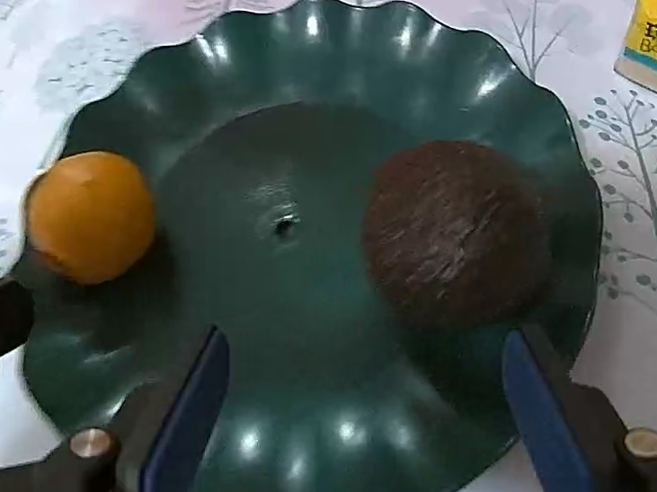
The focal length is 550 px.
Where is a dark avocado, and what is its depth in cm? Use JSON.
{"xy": [452, 232], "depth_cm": 15.4}
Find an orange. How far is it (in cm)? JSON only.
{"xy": [91, 215], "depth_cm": 18.6}
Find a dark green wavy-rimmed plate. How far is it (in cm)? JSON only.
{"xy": [311, 30], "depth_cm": 26.4}
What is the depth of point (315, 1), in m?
0.265
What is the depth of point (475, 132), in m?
0.229
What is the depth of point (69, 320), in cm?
19.6
